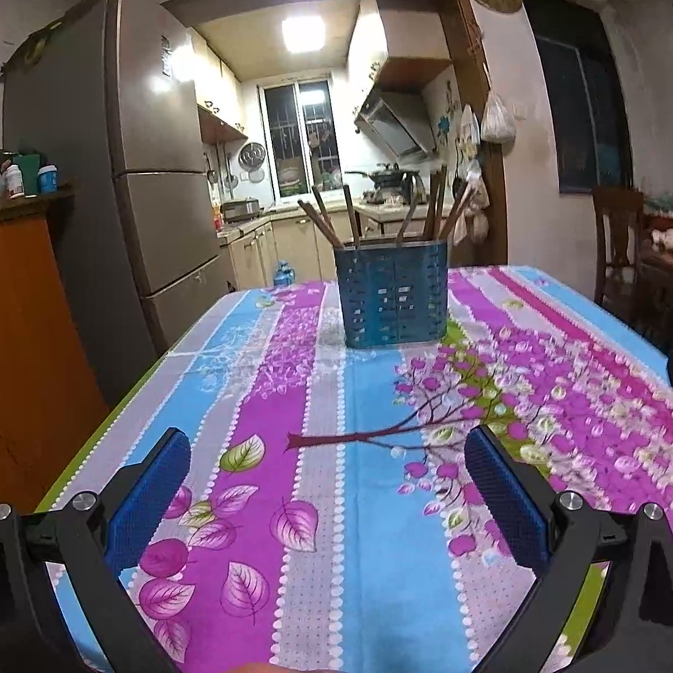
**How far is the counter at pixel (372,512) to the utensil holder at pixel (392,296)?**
about 28.5cm

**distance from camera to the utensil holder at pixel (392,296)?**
about 44.7cm

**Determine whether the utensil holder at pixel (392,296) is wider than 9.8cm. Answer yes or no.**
yes

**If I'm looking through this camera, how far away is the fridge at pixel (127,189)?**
about 76.2cm

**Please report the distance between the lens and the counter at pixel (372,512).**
about 23.6cm

